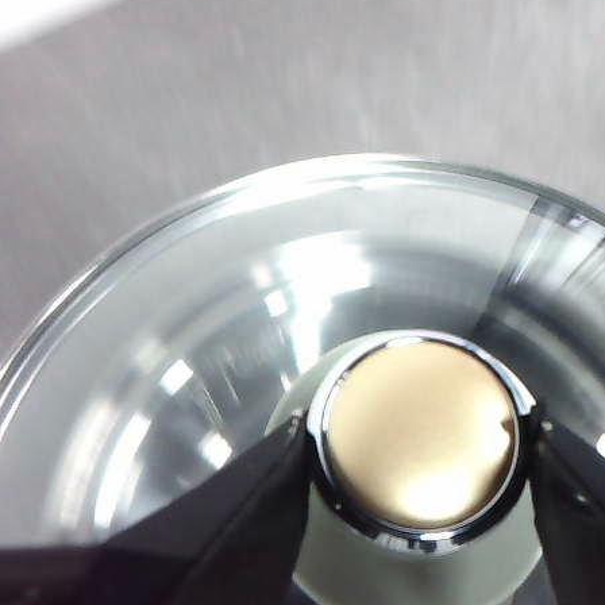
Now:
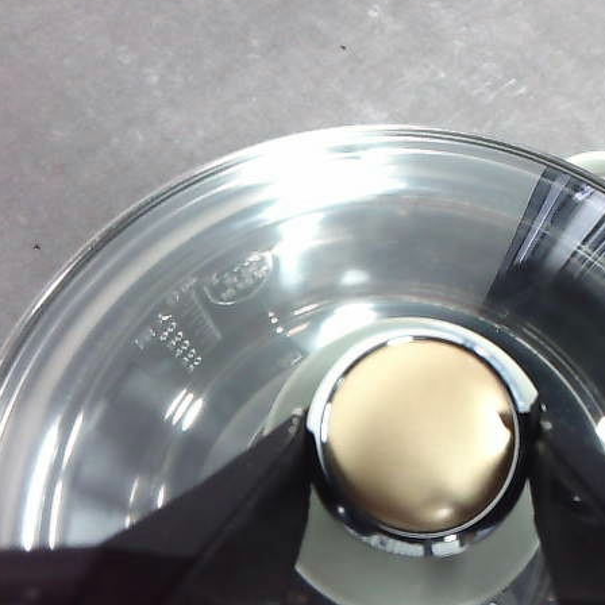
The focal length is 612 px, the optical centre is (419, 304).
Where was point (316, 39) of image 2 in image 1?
[315, 153]
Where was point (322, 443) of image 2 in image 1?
moved
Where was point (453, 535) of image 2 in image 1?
moved
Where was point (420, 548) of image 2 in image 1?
moved
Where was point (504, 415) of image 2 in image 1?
moved
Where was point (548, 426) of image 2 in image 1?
on the gripper
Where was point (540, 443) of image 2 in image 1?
on the gripper
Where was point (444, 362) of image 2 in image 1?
moved
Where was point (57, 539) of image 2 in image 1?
hidden
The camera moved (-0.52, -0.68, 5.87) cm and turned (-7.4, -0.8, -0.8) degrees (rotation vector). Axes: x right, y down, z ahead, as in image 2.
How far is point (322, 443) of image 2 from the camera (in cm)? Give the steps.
Match in image 1: it moved, so can't triangulate
Depth ≈ 11.2 cm
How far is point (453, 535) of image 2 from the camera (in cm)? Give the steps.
Match in image 1: it moved, so can't triangulate
Depth ≈ 10.7 cm
